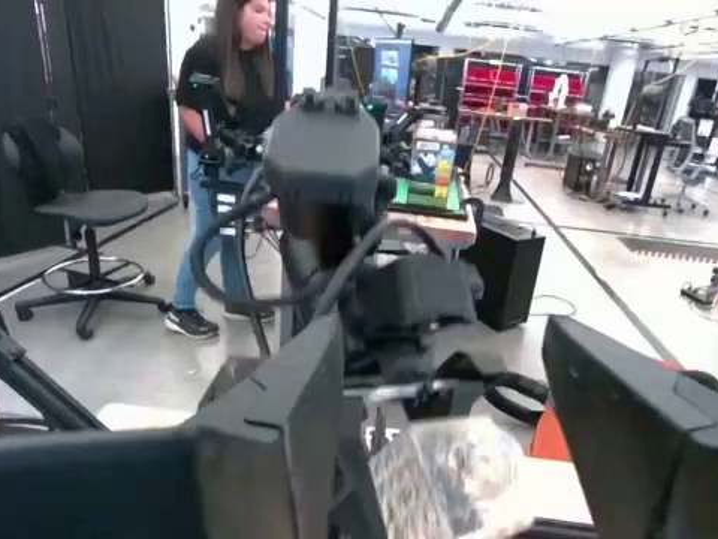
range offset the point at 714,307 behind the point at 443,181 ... 130 cm
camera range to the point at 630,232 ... 450 cm
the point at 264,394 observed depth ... 7 cm
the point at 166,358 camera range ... 225 cm
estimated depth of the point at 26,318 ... 246 cm
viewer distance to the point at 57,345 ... 227 cm
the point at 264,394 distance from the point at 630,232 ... 518 cm
